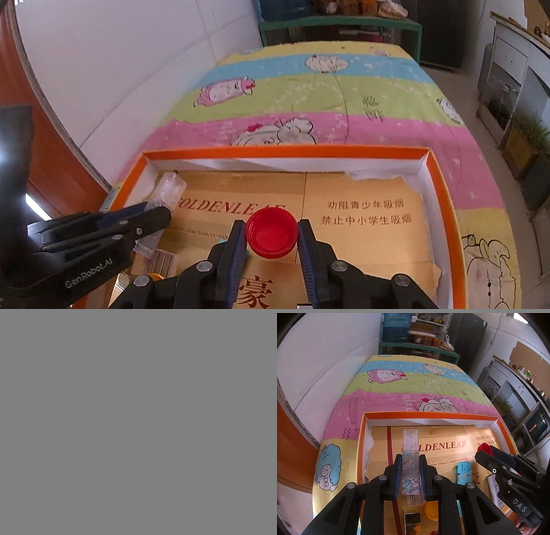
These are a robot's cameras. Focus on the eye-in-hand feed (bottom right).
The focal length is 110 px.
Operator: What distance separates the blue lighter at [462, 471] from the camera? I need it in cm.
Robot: 12.8 centimetres
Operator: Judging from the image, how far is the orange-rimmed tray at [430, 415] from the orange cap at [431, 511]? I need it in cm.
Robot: 14.0 centimetres
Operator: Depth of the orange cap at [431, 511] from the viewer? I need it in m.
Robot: 0.097 metres
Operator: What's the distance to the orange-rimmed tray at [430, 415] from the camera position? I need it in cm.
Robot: 16.6 centimetres
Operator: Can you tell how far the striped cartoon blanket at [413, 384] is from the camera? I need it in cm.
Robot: 26.7 centimetres
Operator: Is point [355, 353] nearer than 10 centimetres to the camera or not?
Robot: no
